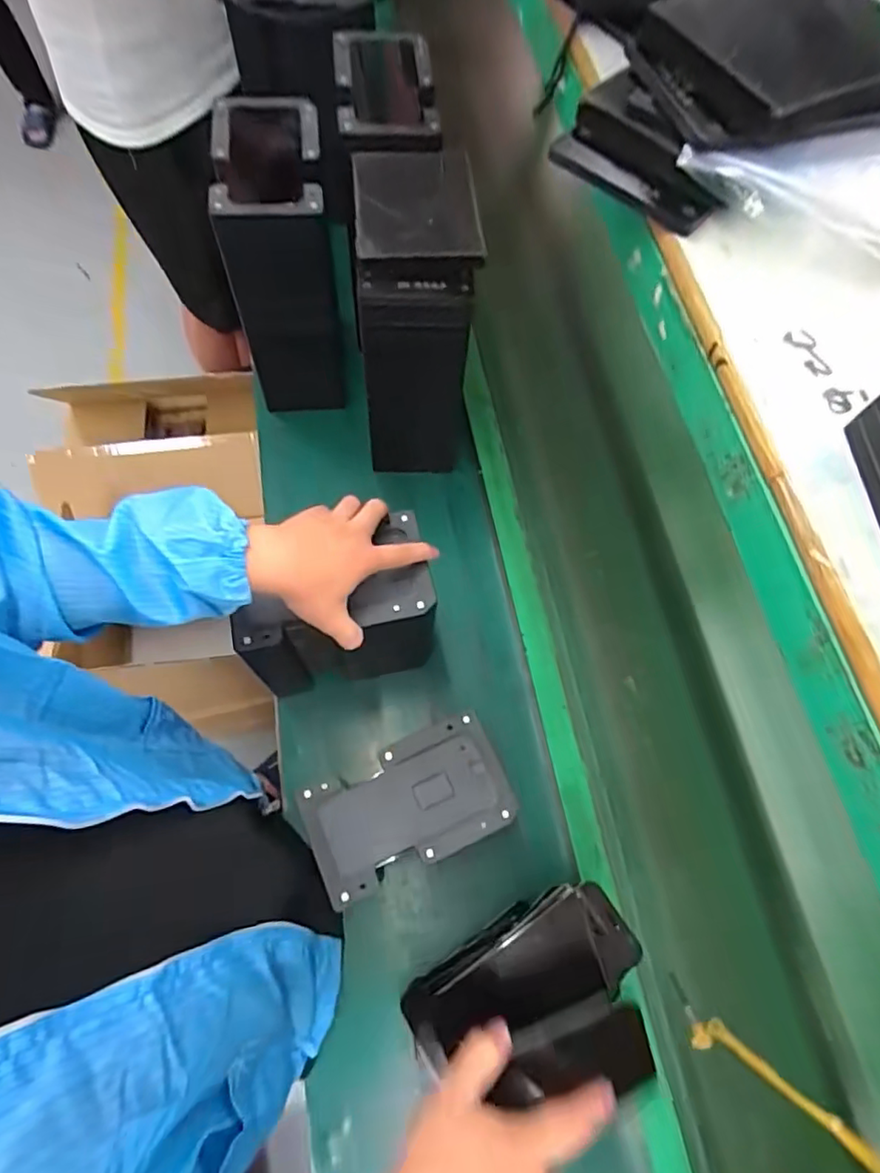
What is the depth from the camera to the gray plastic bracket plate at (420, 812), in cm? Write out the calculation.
Edges: (313, 854), (499, 760)
True size across the view ≈ 19.4 cm
Apparent size = √((499 - 313)² + (854 - 760)²) = 208 px
Focal length ≈ 590 px
Depth = focal length × true size / apparent size = 590 × 19.4 / 208 = 55.0 cm
